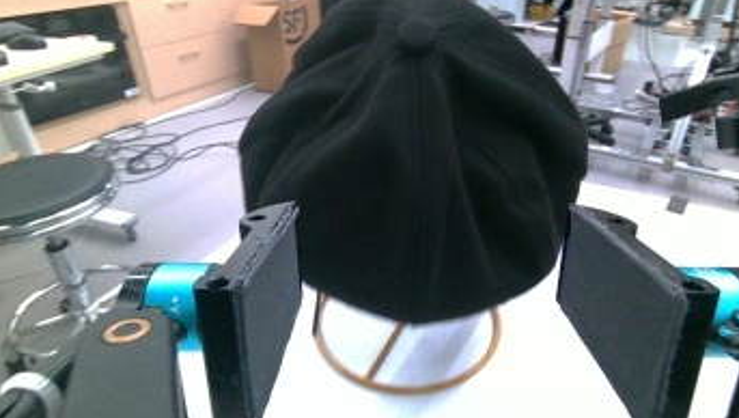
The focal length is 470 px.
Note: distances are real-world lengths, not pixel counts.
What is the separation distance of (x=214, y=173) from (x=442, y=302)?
6.429 feet

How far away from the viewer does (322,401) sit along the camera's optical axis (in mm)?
336

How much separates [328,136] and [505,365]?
23.3 cm

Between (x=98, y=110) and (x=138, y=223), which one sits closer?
(x=138, y=223)

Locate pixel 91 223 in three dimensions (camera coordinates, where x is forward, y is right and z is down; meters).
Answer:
(1.692, -0.988, 0.050)

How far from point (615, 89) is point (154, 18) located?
8.885ft

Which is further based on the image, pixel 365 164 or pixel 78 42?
pixel 78 42

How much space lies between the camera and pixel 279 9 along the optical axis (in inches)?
105.58

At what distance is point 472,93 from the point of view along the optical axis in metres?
0.24

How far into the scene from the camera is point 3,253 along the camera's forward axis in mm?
1610

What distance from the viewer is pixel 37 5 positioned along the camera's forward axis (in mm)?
2057

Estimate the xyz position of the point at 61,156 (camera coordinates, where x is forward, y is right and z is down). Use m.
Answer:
(1.096, -0.708, -0.121)

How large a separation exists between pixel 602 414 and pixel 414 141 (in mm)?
244

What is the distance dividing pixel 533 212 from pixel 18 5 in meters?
2.49

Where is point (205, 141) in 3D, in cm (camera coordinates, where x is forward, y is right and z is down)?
(236.5, -81.4, -33.8)

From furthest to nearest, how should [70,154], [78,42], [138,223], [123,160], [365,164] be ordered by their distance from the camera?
1. [123,160]
2. [138,223]
3. [78,42]
4. [70,154]
5. [365,164]

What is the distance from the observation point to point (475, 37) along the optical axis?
0.24 meters

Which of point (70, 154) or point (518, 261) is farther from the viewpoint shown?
point (70, 154)

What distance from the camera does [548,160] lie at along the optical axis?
0.26m

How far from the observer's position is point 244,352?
0.07m

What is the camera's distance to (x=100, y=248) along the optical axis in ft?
5.26

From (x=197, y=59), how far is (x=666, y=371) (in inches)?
118.94

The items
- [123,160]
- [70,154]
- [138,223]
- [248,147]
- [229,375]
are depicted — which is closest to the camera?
[229,375]
